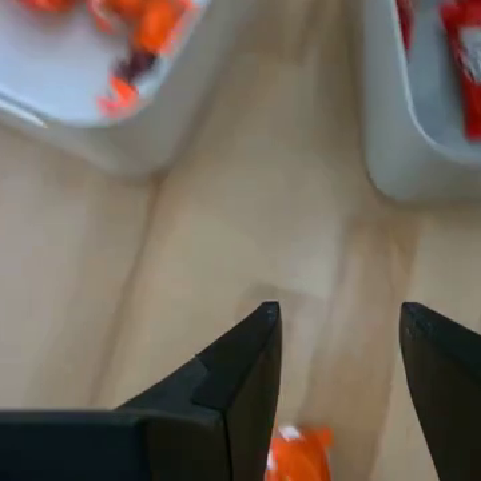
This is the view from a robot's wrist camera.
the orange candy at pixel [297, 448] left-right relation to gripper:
left
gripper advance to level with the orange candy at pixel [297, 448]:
5.9 centimeters
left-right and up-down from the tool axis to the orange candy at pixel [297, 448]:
left 1.3 centimeters, down 10.1 centimeters
